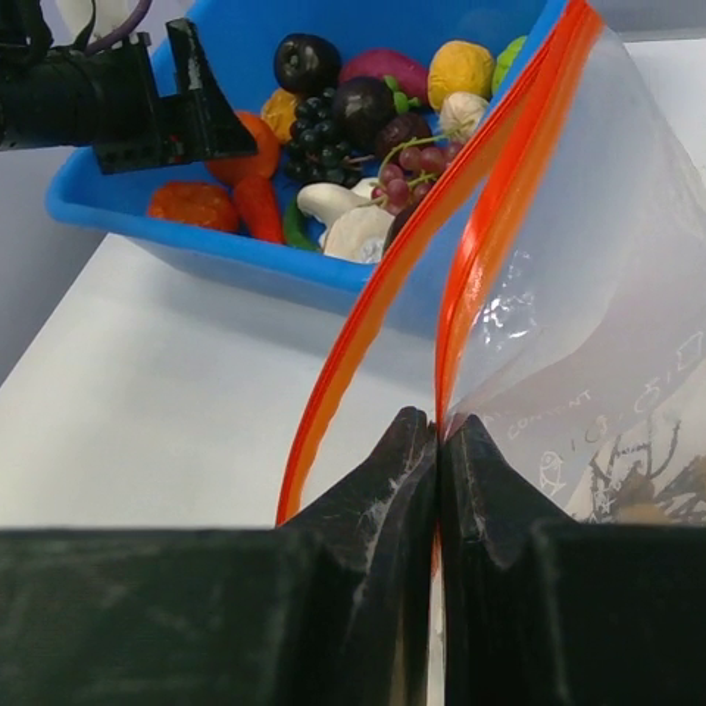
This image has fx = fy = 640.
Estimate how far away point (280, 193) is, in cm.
59.2
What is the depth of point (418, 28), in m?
0.550
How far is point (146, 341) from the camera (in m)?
0.574
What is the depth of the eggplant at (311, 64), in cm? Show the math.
Actual size ≈ 6.4 cm
Edges: (274, 64), (341, 64)
Size in the image = 341 − 274 = 67 px
Depth = focal length × actual size ÷ size in the image = 640 × 6.4 ÷ 67 = 61.1 cm
